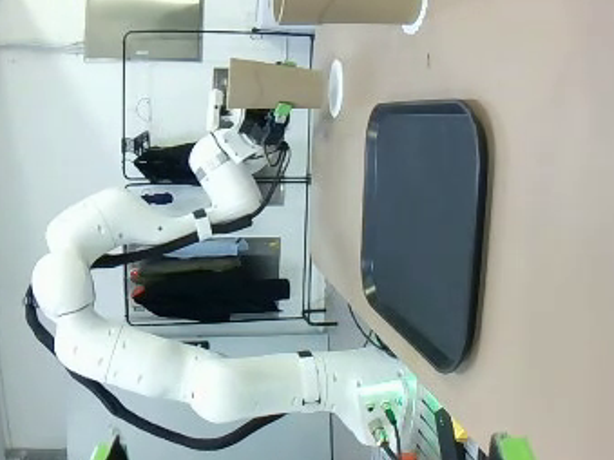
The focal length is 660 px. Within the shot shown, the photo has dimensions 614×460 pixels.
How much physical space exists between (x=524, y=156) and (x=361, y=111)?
18.24 inches

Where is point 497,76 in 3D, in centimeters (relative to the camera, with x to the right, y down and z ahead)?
(16.3, -13.2, 53.5)

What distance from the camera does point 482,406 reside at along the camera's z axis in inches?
22.26

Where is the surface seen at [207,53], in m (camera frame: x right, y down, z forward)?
(-0.665, -1.194, 4.263)

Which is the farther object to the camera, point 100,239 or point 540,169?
point 100,239

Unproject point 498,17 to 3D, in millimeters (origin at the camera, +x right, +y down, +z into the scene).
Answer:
(165, -185, 528)

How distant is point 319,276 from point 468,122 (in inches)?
155.83

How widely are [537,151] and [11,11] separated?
4.294m

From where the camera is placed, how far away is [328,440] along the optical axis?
5143mm

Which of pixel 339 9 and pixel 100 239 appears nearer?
pixel 339 9

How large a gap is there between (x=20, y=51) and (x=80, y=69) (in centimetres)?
43.9

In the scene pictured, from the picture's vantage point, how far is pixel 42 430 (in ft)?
14.318

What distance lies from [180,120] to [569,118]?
4.030 metres

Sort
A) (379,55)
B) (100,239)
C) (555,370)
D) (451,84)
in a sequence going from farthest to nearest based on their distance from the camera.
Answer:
1. (100,239)
2. (379,55)
3. (451,84)
4. (555,370)

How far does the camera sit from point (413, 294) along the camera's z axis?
737 millimetres

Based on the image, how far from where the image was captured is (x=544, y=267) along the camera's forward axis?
471 millimetres

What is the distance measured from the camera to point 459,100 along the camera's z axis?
22.95 inches

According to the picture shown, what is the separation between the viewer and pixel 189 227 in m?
1.231

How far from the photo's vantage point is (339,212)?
1082 millimetres

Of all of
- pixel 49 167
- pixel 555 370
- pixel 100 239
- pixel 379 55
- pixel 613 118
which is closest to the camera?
pixel 613 118

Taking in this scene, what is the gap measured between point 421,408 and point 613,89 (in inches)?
31.36

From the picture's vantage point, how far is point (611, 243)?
15.28 inches
